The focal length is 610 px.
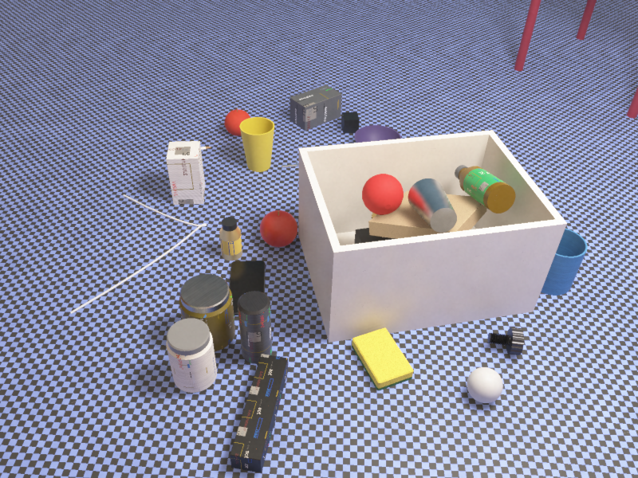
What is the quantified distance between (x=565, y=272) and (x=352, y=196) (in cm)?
43.9

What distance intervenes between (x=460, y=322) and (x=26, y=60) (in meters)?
1.573

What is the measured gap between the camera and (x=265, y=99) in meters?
1.757

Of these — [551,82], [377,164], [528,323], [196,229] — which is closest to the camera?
[528,323]

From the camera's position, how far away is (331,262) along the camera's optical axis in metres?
0.982

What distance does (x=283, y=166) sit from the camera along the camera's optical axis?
4.925 feet

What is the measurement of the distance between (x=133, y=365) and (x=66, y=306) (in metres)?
0.204

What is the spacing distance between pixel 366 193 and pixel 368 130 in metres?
0.514

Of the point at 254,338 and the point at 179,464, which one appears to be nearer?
the point at 179,464

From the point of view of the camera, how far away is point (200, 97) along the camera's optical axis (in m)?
1.758

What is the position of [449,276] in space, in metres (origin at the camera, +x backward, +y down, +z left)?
(-1.046, 0.064, -0.223)

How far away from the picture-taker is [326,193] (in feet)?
4.073

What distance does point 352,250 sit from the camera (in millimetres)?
957

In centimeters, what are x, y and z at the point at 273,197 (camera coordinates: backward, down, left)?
(-141.4, -9.7, 10.6)

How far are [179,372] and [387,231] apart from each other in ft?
1.439

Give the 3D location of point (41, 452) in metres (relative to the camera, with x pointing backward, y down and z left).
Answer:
(-0.924, 0.324, 0.420)

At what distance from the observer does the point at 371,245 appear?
0.966 m

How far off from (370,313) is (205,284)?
11.39 inches

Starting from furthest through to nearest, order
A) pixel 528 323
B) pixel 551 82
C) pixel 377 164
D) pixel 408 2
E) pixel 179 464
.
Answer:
pixel 408 2, pixel 551 82, pixel 377 164, pixel 528 323, pixel 179 464

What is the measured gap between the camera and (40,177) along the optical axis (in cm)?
144.9

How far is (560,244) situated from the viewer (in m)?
1.220

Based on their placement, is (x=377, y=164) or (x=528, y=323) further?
(x=377, y=164)

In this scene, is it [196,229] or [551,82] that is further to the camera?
[551,82]
